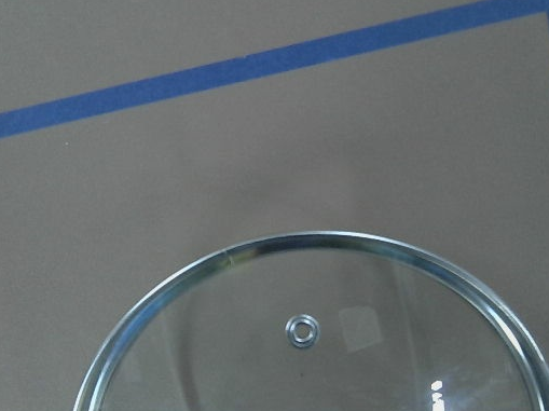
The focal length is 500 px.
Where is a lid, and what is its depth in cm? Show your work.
Location: (314, 358)
Endpoints: (95, 358), (541, 358)
Size in the image = 541 - 95 = 446 px
Actual size: about 16.9 cm
Depth = focal length * actual size / size in the image = 500 * 16.9 / 446 = 18.9 cm
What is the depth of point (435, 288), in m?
0.20
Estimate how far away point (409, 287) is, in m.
0.21
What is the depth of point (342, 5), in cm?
20.8
